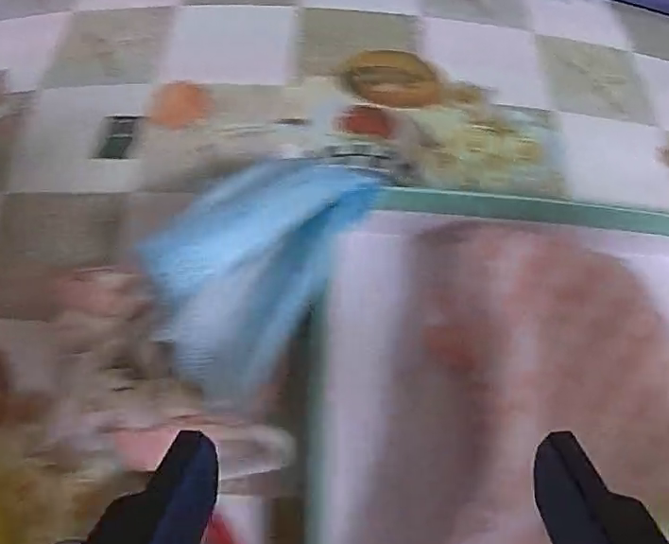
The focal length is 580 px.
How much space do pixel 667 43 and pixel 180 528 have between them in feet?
1.253

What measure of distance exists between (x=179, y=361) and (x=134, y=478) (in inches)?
2.40

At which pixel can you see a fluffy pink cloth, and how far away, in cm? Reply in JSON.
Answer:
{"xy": [555, 381], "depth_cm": 18.7}

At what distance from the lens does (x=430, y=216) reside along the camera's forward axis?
8.81 inches

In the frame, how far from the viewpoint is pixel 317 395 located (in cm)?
18.3

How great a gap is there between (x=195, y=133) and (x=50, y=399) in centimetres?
13.2

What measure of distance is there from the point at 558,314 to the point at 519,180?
0.078 meters

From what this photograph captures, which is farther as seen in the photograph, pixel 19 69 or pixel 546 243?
pixel 19 69

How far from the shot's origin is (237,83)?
0.887 ft

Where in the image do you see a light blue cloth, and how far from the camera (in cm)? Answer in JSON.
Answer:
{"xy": [252, 268], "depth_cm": 17.1}

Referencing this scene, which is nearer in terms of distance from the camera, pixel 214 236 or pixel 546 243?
pixel 214 236

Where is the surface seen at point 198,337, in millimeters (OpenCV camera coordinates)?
(-40, 19, 166)

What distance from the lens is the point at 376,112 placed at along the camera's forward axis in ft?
0.876

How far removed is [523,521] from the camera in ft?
0.534

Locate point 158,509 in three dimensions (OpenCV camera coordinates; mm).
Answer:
(-29, 38, 86)

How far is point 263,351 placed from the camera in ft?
0.525

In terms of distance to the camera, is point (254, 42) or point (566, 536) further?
point (254, 42)

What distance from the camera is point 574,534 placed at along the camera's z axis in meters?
0.085

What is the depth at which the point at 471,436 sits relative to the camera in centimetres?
20.4
